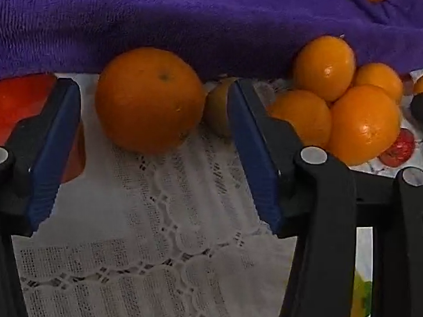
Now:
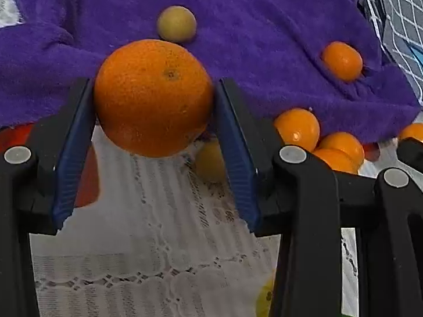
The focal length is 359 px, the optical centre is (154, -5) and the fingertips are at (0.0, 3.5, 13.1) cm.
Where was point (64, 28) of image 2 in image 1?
out of view
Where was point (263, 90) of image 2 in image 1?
[283, 15]
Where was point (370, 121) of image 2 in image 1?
[406, 47]
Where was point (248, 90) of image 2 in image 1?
[266, 16]
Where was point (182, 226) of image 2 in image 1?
[193, 196]
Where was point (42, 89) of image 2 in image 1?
[5, 36]
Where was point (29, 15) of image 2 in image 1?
out of view
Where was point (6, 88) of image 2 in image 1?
out of view
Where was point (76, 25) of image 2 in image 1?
out of view
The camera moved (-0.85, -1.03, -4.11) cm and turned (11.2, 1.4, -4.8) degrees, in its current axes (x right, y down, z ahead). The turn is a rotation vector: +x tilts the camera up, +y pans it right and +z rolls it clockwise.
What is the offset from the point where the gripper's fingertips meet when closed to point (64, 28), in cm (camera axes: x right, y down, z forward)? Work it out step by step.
In image 1: out of view, so can't triangulate
Depth by eye: about 18.8 cm
Right of the camera = (x - centre x) * depth / focal length = (64 - 154) * 18.8 / 359 = -4.7 cm
Down from the camera = (y - centre y) * depth / focal length = (28 - (-5)) * 18.8 / 359 = 1.7 cm
From the fingertips = (right, down, depth) - fingertips = (-4.7, 1.7, 18.8) - (0.0, 3.5, 13.1) = (-4.7, -1.8, 5.7) cm
Between the fingers? no
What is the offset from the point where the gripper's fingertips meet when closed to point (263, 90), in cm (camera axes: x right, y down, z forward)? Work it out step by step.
In image 1: (283, 15)
Lens distortion: too large to triangulate
Depth by eye: about 19.4 cm
Right of the camera: about 6.3 cm
Down from the camera: about 5.5 cm
From the fingertips = (right, down, depth) - fingertips = (6.3, 5.5, 19.4) - (0.0, 3.5, 13.1) = (6.3, 2.0, 6.3) cm
Between the fingers? no
